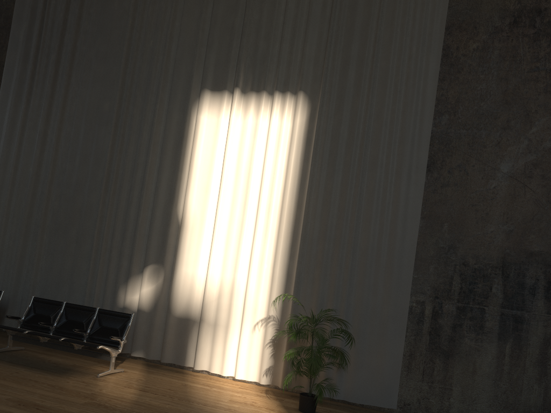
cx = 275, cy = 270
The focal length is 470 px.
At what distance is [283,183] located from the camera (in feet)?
23.2

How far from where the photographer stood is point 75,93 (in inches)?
326

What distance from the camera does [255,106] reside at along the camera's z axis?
7286 millimetres

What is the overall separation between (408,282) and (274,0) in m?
4.77

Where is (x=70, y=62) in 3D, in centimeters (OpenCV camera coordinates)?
(-359, -366, 829)

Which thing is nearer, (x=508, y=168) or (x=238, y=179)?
(x=508, y=168)

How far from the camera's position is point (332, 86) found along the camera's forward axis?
6933 millimetres

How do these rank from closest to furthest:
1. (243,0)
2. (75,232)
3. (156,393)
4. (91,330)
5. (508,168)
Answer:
(156,393), (508,168), (91,330), (243,0), (75,232)

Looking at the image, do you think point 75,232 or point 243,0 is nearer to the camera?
point 243,0

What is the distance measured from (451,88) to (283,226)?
3.03 m

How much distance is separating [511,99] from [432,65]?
1149mm

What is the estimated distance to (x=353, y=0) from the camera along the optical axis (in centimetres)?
694

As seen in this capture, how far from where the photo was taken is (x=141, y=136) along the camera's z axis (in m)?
7.78

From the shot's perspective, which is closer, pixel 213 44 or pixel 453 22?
pixel 453 22

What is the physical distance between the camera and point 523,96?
20.8ft

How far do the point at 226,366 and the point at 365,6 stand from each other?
567cm

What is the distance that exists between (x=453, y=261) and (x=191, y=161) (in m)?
4.21

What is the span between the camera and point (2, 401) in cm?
471

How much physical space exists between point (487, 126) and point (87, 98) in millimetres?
6442

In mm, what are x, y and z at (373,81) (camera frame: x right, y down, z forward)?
(1393, -2696, 6744)

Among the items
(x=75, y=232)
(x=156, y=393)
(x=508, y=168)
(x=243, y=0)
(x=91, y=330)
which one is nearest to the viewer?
(x=156, y=393)

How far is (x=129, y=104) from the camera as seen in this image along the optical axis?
313 inches

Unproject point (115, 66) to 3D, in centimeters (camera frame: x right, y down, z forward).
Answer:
(-272, -347, 805)
